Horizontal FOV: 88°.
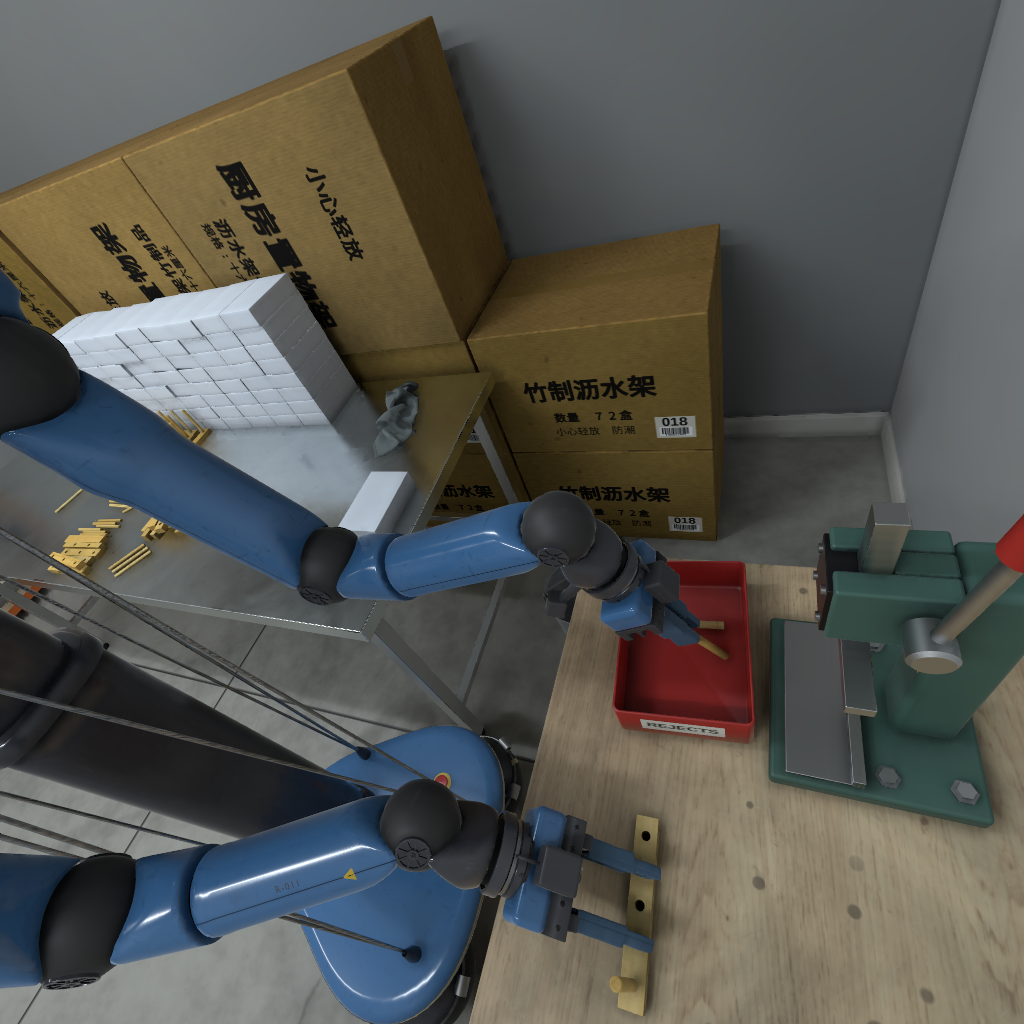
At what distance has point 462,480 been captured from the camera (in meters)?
1.924

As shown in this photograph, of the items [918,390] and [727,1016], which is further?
[918,390]

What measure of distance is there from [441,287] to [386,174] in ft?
0.878

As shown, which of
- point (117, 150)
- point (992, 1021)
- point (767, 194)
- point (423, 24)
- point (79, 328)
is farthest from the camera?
point (79, 328)

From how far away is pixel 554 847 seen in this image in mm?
476

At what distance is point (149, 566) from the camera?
4.410 ft

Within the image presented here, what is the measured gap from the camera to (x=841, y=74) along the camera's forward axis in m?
1.199

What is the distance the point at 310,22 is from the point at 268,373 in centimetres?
93.6

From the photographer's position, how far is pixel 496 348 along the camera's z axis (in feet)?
4.682

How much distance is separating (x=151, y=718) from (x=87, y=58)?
6.835 feet

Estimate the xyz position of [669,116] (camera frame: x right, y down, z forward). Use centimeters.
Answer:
(39.9, -100.3, 134.9)

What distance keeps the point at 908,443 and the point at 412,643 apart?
5.565 feet

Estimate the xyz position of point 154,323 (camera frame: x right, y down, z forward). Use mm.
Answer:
(-960, -506, 1428)

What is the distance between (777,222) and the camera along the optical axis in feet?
4.795

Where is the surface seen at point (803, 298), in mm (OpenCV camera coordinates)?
(875, -641, 1596)

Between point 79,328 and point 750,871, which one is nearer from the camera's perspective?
point 750,871

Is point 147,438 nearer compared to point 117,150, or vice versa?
point 147,438

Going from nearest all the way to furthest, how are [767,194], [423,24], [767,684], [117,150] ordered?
[767,684], [423,24], [767,194], [117,150]

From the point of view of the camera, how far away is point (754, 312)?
167.1 cm

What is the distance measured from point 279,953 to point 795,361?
2281 mm

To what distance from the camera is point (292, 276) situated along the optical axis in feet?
4.670

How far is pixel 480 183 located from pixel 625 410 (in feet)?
2.499

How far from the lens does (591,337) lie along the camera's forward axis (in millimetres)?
1317
